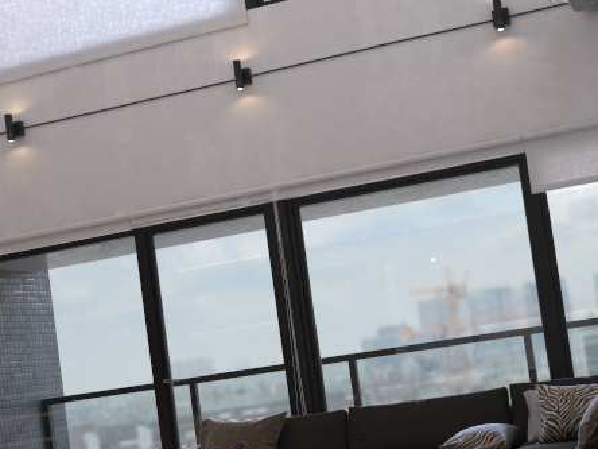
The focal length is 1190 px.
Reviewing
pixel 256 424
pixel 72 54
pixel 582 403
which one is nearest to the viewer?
pixel 582 403

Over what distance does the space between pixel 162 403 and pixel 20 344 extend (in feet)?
3.82

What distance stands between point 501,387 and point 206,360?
2136 mm

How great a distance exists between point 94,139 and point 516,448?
3.54m

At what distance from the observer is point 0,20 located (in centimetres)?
850

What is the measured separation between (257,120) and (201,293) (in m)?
1.19

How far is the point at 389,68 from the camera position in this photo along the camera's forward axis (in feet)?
24.5

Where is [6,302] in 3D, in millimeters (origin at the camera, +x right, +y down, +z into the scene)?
(-2040, 549, 8419)

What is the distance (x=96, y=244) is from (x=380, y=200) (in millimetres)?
2028

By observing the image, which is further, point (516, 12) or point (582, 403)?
point (516, 12)

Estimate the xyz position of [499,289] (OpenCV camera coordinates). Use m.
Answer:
(1.22, 0.39, 7.20)

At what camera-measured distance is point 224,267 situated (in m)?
7.87

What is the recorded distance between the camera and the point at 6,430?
835cm

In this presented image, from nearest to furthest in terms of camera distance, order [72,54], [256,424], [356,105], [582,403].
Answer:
[582,403], [256,424], [356,105], [72,54]

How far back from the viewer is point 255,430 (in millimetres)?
6927

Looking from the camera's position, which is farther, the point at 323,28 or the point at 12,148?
the point at 12,148

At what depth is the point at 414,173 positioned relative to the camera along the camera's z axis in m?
7.37

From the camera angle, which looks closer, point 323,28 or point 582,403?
point 582,403

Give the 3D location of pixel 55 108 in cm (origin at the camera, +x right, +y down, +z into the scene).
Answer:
(-166, -79, 831)

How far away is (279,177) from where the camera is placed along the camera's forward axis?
7.68m

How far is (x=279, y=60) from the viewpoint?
774 centimetres

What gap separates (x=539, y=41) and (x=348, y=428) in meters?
2.56

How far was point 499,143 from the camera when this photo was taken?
281 inches
